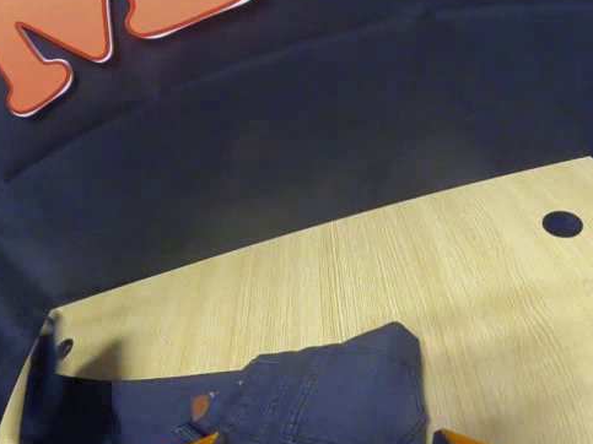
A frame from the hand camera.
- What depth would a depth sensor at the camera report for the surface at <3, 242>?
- ~59 cm.
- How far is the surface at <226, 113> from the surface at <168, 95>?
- ~7 cm.
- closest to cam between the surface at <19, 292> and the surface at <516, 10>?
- The surface at <516, 10>.
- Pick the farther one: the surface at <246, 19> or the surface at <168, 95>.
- The surface at <168, 95>.
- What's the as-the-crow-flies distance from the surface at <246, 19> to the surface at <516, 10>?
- ~30 cm.
